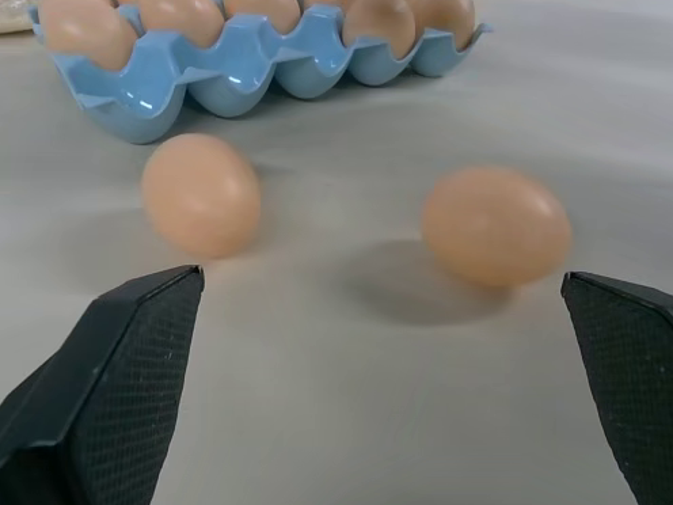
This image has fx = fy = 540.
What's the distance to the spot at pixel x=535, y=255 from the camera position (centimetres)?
17.2 cm
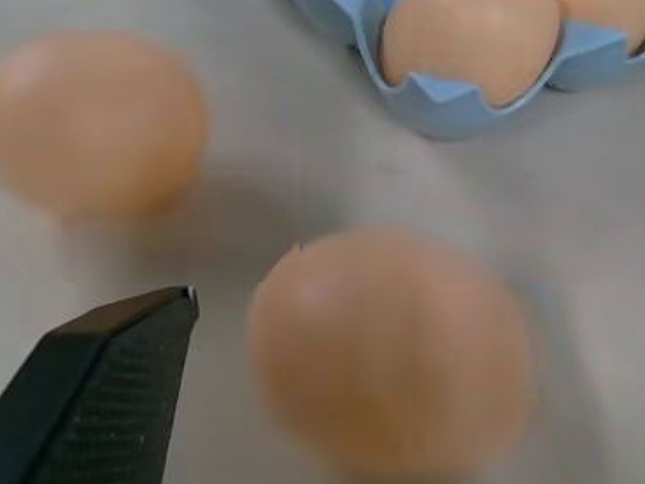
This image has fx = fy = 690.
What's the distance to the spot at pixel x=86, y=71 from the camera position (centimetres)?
14.2 cm
